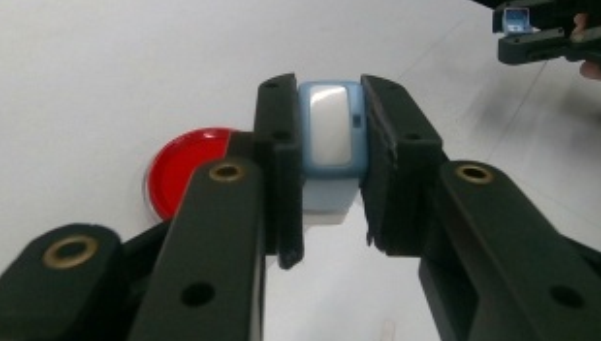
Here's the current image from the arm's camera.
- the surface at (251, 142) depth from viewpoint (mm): 95
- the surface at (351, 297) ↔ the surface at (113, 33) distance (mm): 273
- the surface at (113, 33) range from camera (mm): 330
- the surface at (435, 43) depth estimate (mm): 401
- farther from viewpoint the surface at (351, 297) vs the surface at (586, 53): surface at (586, 53)
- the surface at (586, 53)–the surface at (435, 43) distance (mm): 149
